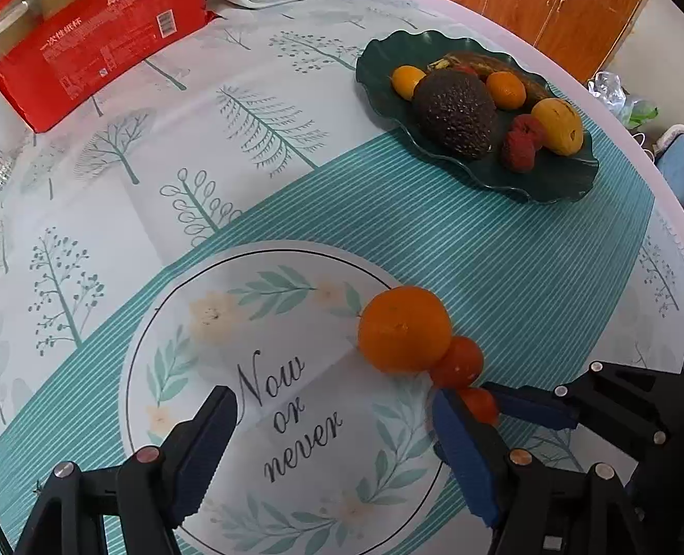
(1) the dark green wavy plate @ (555, 186) vs the spot at (290, 82), which is further away
Solution: the spot at (290, 82)
(2) the spot at (288, 166) vs the avocado @ (457, 113), which is further away
Solution: the spot at (288, 166)
(3) the spot at (300, 323) vs the spot at (505, 464), which is further away
Solution: the spot at (300, 323)
(4) the spot at (476, 54) vs the spot at (570, 372), which is further away
Solution: the spot at (476, 54)
(5) Compute the depth of the spot at (117, 77) in camera coordinates.
Solution: 27.2 cm
(6) How far is it from the dark green wavy plate @ (555, 186) over to the avocado @ (457, 113)?
Solution: 10.2 cm
(7) How far is the spot at (570, 372) located from the spot at (505, 464)?
Solution: 15.8 cm
